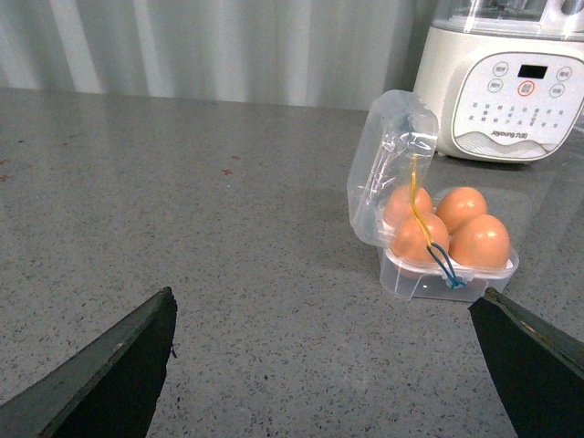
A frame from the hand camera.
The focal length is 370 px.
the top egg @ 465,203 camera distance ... 292 millimetres
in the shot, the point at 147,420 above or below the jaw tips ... below
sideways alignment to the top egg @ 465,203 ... right by 132 millimetres
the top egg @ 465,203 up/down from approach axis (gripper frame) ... down by 62 millimetres
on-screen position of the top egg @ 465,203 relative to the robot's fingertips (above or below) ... above
